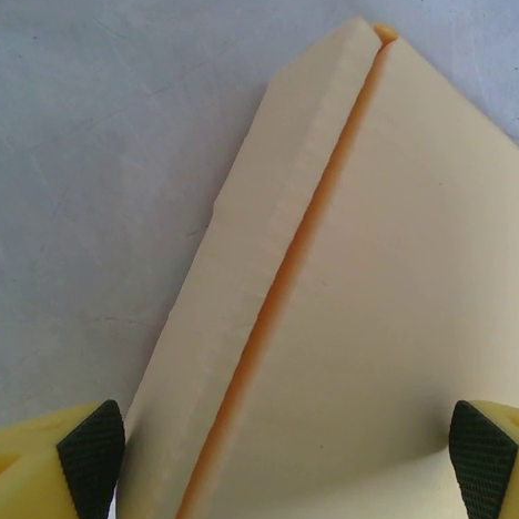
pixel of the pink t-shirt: Pink t-shirt not found
